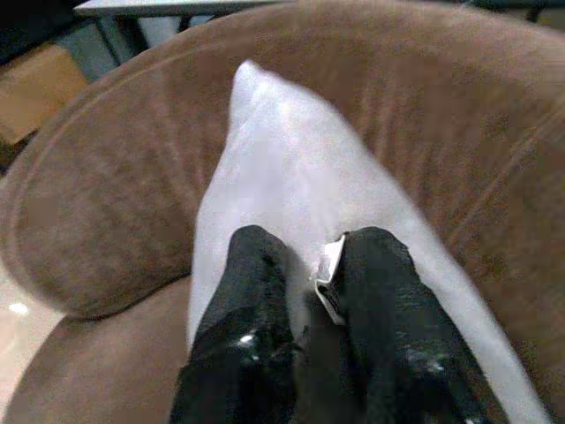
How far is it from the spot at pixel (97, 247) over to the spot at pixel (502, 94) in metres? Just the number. 0.550
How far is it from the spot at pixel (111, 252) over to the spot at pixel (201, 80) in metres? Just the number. 0.297
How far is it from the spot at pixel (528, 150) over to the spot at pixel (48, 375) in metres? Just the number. 0.671
